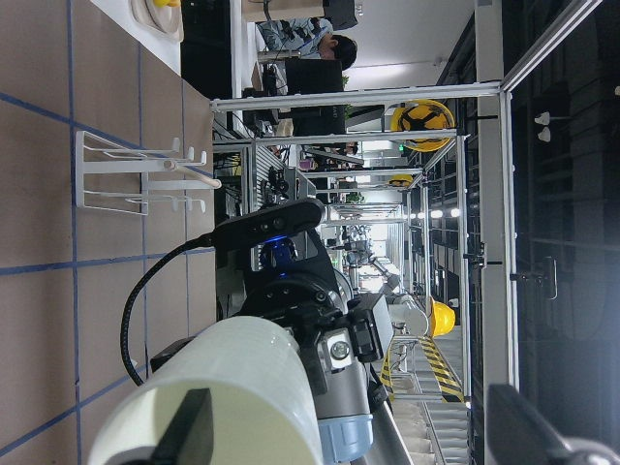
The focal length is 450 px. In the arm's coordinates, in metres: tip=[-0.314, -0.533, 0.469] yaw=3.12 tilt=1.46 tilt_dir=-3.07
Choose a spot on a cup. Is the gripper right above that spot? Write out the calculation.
Cup: pixel (252, 387)
Going straight down, the gripper lands at: (306, 393)
Error right in the image: about -0.027 m
Error up in the image: about 0.011 m
Image right, in the arm's axes = (cos(yaw), sin(yaw)) = (cos(3.12), sin(3.12)) = (-1.000, 0.022)
Image up, in the arm's axes = (-sin(yaw), cos(yaw)) = (-0.022, -1.000)
Move = error right * image right + error up * image up = -0.027 * (-1.000, 0.022) + 0.011 * (-0.022, -1.000) = (0.027, -0.012) m
Target = tip + move = (-0.314, -0.533) + (0.027, -0.012) = (-0.287, -0.545) m
Distance to move = sqrt(0.027^2 + (-0.012)^2) = 0.030 m
Lined up (within 0.02 m)? 0.030 >= 0.02, so no
